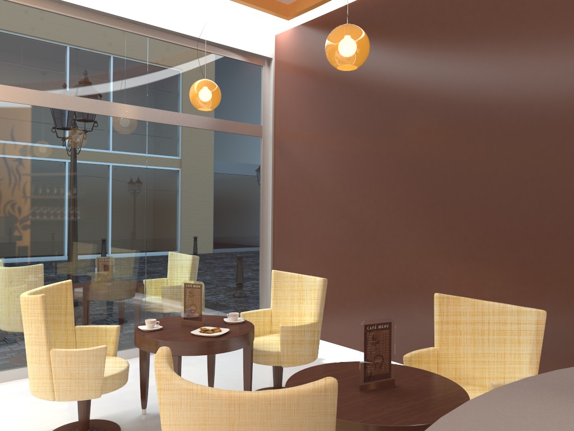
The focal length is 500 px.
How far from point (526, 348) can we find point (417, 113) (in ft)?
8.17

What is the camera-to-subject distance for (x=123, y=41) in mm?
5124

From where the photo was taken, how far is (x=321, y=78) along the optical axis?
5.67m

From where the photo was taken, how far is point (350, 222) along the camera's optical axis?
5.32m

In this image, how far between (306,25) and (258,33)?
641 mm

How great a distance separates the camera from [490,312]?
3.10 metres

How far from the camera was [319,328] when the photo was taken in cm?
398

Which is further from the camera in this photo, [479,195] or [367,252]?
[367,252]

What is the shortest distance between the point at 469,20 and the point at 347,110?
1.56 m

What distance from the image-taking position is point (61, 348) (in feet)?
11.7

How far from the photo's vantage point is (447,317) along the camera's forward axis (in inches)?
126

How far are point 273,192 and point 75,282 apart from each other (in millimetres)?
2579

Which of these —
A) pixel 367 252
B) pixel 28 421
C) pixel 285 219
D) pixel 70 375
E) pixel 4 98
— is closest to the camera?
pixel 70 375

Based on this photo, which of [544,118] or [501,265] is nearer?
[544,118]

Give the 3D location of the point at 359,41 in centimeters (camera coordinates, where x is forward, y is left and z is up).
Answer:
(318, -46, 111)

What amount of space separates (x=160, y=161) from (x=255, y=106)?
1509mm

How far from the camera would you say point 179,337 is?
133 inches

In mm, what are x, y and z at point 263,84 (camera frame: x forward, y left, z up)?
(6309, 295, 1661)

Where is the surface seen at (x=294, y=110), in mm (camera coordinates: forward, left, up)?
(6030, -92, 1275)

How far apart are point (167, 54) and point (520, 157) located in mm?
3755

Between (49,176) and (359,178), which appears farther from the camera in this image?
(359,178)

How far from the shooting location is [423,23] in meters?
4.58

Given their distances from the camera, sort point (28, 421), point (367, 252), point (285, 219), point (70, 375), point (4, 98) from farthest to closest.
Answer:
point (285, 219)
point (367, 252)
point (4, 98)
point (28, 421)
point (70, 375)
